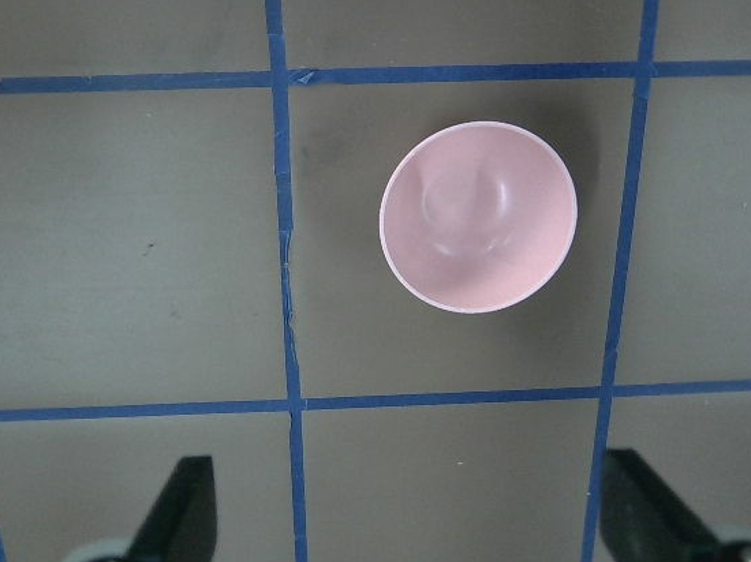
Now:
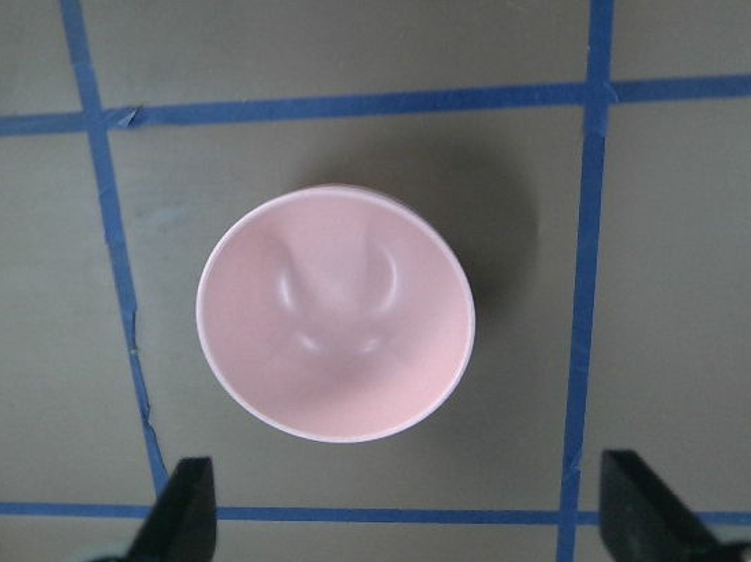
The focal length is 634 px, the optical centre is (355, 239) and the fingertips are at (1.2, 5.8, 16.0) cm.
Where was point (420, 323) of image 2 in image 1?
[521, 233]
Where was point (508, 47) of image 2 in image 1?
[587, 35]
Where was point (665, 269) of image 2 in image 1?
[682, 197]
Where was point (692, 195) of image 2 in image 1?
[702, 144]
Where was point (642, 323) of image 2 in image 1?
[665, 237]
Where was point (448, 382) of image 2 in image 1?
[549, 269]
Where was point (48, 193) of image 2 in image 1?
[233, 134]
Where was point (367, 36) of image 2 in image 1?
[491, 23]
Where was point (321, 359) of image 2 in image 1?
[444, 261]
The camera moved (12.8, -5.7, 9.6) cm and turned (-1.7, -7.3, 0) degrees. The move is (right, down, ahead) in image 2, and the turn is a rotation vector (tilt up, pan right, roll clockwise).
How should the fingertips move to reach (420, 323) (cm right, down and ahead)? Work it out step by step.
In image 1: (521, 233)
Lens distortion: small
Corrected for the turn = (521, 233) rotated by (1.7, 7.3, 0) degrees = (611, 213)
Disparity in x = 611 − 420 = 191 px
Pixels from centre = 611 − 355 = 256 px
Depth = (focal length × move right − pixels from centre × move ahead) / disparity = (634 × 12.8 − 256 × 9.6) / 191 = (8115.2 − 2457.6) / 191 = 5657.6 / 191 = 29.6 cm
Right of the camera = (x − centre x) × depth / focal length = (420 − 355) × 29.6 / 634 = 3.0 cm
Down from the camera = (y − centre y) × depth / focal length = (323 − 239) × 29.6 / 634 = 3.9 cm
From the fingertips = (right, down, depth) − fingertips = (3.0, 3.9, 29.6) − (1.2, 5.8, 16.0) = (1.8, -1.9, 13.6) cm
Is that point where the fingertips would close? no
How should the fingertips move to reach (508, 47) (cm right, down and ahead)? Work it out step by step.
In image 1: (587, 35)
Lens distortion: small
Corrected for the turn = (587, 35) rotated by (1.7, 7.3, 0) degrees = (687, 1)
Disparity in x = 687 − 508 = 179 px
Pixels from centre = 687 − 355 = 332 px
Depth = (focal length × move right − pixels from centre × move ahead) / disparity = (634 × 12.8 − 332 × 9.6) / 179 = (8115.2 − 3187.2) / 179 = 4928 / 179 = 27.5 cm
Right of the camera = (x − centre x) × depth / focal length = (508 − 355) × 27.5 / 634 = 6.6 cm
Down from the camera = (y − centre y) × depth / focal length = (47 − 239) × 27.5 / 634 = -8.3 cm
From the fingertips = (right, down, depth) − fingertips = (6.6, -8.3, 27.5) − (1.2, 5.8, 16.0) = (5.4, -14.1, 11.5) cm
Is that point where the fingertips would close? no
